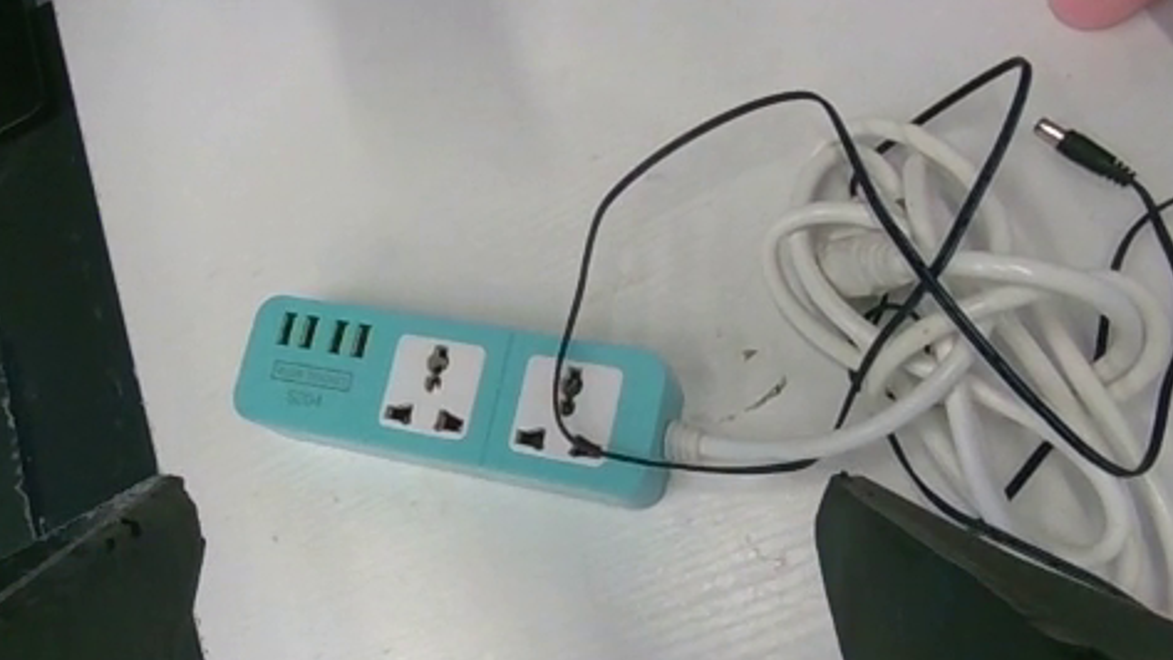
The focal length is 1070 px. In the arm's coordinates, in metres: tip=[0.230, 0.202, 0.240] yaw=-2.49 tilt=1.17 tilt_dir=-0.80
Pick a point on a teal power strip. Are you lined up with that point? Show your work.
Teal power strip: at (405, 388)
Spot straight below the gripper: (705, 602)
Offset right in the image ~ -0.098 m
Offset up in the image ~ 0.073 m
Image right, in the arm's axes = (cos(yaw), sin(yaw)) = (cos(-2.49), sin(-2.49)) = (-0.795, -0.606)
Image up, in the arm's axes = (-sin(yaw), cos(yaw)) = (0.606, -0.795)
Move = offset right * image right + offset up * image up = -0.098 * (-0.795, -0.606) + 0.073 * (0.606, -0.795) = (0.122, 0.001) m
Target = tip + move = (0.230, 0.202) + (0.122, 0.001) = (0.352, 0.203) m
Distance to move = sqrt(0.122**2 + 0.001**2) = 0.122 m
Lined up (within 0.02 m)? 0.122 >= 0.02, so no
